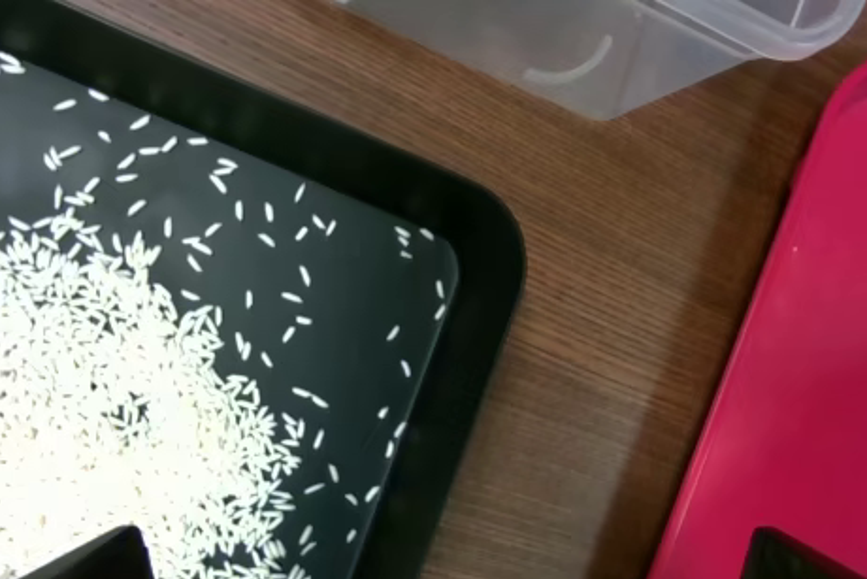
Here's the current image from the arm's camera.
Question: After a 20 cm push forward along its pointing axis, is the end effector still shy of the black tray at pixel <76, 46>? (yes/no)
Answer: no

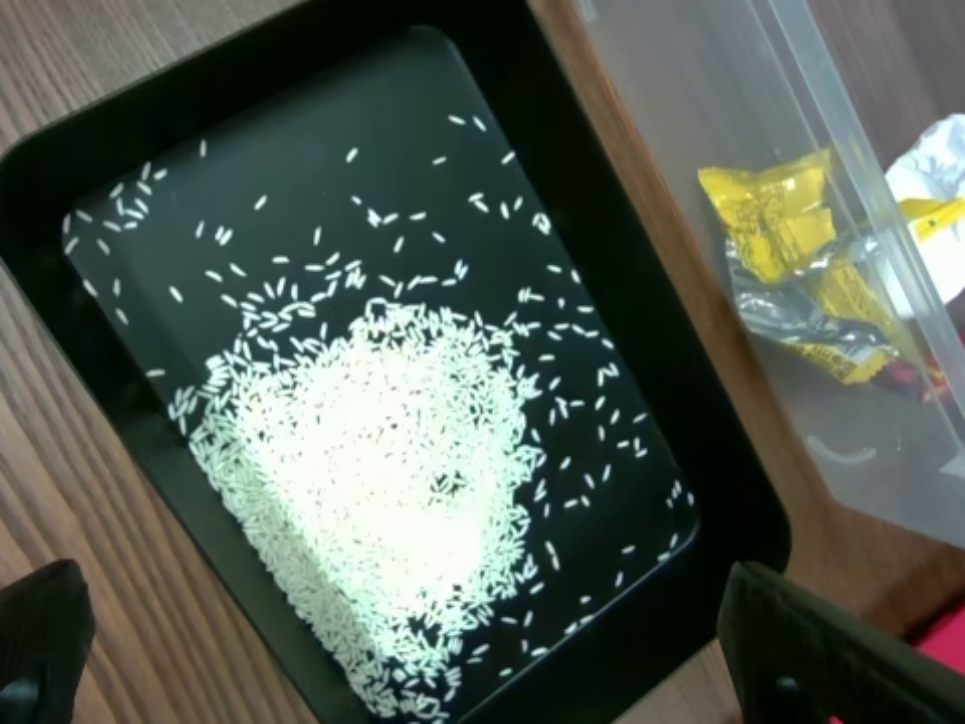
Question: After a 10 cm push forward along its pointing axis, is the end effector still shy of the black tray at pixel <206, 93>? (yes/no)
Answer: yes

